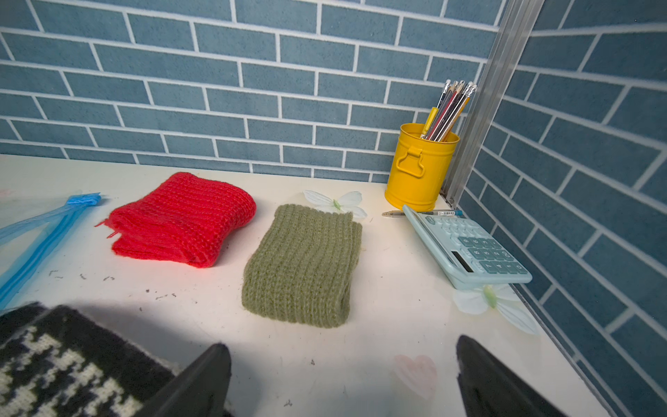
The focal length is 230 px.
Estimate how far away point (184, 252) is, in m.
0.243
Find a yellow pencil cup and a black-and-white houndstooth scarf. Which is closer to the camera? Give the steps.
Yellow pencil cup: pixel (422, 158), depth ≈ 36.0 cm
Black-and-white houndstooth scarf: pixel (73, 371), depth ≈ 13.7 cm
Compare the depths: 13.7 < 36.0
Closer to the camera: black-and-white houndstooth scarf
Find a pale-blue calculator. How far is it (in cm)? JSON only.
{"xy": [476, 262], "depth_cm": 29.0}
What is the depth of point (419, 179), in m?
0.378
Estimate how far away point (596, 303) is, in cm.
26.1
